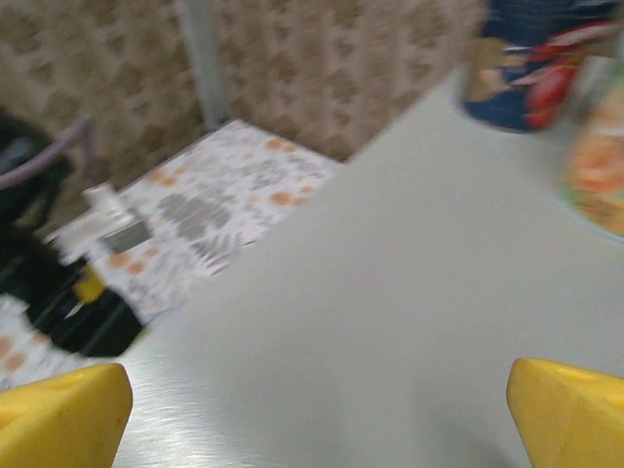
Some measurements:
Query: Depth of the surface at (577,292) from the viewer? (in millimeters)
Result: 178
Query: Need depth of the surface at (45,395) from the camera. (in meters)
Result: 0.073
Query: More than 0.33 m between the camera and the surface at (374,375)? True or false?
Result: False.
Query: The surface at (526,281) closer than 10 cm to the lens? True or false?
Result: False.
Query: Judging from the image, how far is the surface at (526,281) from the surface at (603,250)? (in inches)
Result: 2.0
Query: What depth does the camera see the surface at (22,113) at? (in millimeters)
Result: 637
